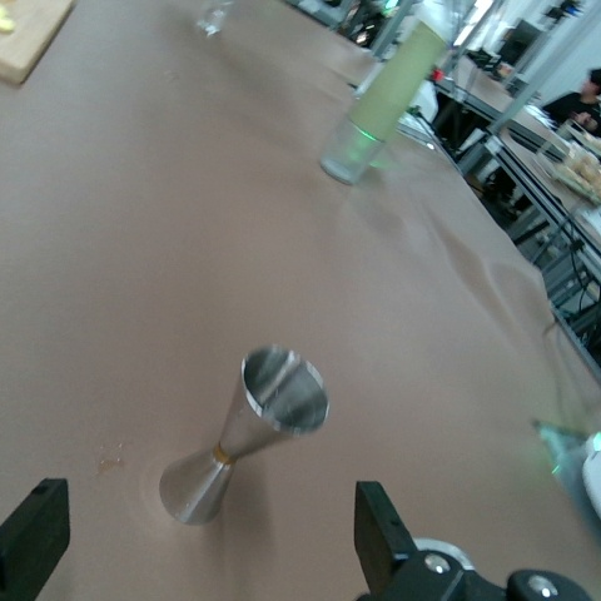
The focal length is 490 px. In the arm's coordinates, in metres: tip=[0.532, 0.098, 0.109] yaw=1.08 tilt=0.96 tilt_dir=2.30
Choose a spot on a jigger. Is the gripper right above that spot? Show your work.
Jigger: pixel (281, 403)
Going straight down, the gripper lands at: (119, 585)
Gap right in the picture ≈ 0.045 m
Gap up in the picture ≈ 0.064 m
Picture right, in the arm's axes = (cos(yaw), sin(yaw)) = (cos(1.08), sin(1.08)) = (0.471, 0.882)
Picture up, in the arm's axes = (-sin(yaw), cos(yaw)) = (-0.882, 0.471)
Move = gap right × picture right + gap up × picture up = 0.045 × (0.471, 0.882) + 0.064 × (-0.882, 0.471) = (-0.035, 0.070) m
Goal = tip + move = (0.532, 0.098) + (-0.035, 0.070) = (0.497, 0.168) m
Distance to move = √((-0.035)² + 0.070²) = 0.078 m
Lined up (within 0.02 m)? 0.078 ≥ 0.02, so no
